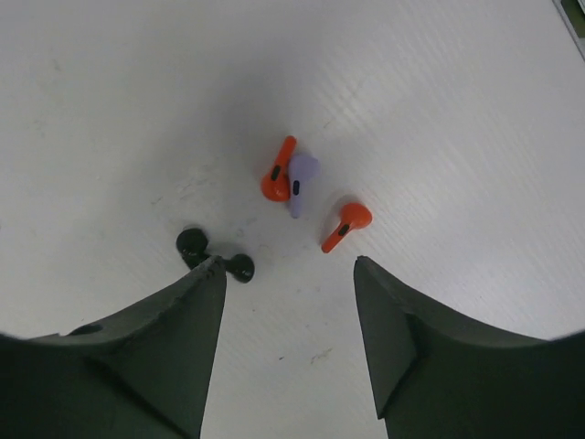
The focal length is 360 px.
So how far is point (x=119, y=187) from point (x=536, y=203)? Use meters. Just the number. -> 0.222
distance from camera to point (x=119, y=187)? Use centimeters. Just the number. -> 18.5
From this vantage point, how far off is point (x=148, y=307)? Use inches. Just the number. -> 3.5
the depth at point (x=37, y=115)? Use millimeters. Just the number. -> 174
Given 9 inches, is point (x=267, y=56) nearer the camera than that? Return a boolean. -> true
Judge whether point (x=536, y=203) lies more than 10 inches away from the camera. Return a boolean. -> false
